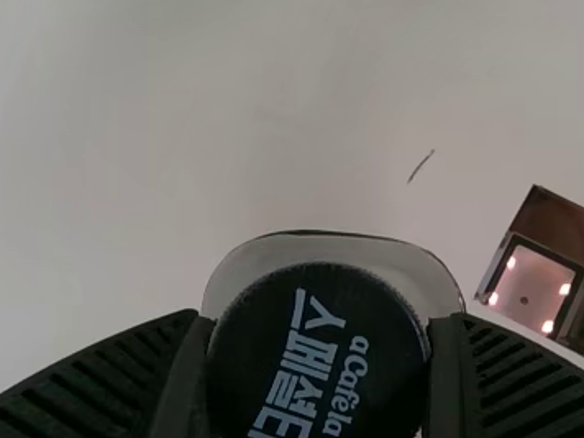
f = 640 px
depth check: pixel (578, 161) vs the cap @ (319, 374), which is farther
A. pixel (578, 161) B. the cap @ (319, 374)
A.
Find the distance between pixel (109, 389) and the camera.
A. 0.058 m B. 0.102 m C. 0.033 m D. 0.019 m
B.
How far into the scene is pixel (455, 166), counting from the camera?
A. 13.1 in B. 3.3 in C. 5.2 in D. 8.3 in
A.
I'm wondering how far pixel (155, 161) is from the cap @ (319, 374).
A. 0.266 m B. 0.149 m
A.
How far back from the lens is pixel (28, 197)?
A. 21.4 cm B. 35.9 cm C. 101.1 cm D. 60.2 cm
B.
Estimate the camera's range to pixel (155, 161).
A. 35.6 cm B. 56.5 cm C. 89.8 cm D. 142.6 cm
A.
